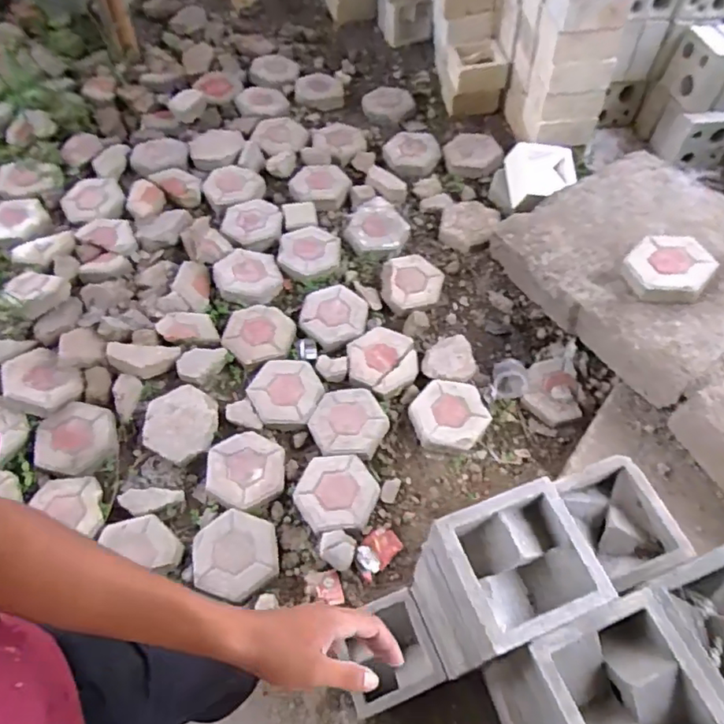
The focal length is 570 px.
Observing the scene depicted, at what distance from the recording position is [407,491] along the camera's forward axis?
1515 mm

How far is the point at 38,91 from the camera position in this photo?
81.71 inches

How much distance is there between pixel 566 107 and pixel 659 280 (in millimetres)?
830

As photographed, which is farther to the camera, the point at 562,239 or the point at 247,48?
the point at 247,48

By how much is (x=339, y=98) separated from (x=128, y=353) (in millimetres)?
1356

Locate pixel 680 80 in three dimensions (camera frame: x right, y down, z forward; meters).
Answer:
(1.128, -0.996, 2.038)

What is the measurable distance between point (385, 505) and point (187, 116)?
1.605m

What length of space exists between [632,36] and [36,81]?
2.190m

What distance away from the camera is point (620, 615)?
80.5 cm

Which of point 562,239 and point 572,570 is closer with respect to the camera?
point 572,570

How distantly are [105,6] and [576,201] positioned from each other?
1.908 meters

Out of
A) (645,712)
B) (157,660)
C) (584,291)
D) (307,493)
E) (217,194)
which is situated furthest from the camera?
(217,194)

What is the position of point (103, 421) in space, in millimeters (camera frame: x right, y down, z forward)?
(-709, 164, 1569)

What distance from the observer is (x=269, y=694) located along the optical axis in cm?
125.9

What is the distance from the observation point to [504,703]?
1101 mm

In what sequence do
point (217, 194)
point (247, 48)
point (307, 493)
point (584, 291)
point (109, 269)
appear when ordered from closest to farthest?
point (307, 493)
point (584, 291)
point (109, 269)
point (217, 194)
point (247, 48)

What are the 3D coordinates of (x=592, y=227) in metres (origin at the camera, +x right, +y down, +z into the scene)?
(0.676, -0.396, 1.687)

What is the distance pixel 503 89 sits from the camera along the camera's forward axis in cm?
225.8

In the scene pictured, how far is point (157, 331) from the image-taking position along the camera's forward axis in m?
1.692

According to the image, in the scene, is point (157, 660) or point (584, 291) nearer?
point (157, 660)

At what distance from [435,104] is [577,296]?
120.9cm

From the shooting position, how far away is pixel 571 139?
6.961 feet

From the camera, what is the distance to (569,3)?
1708mm
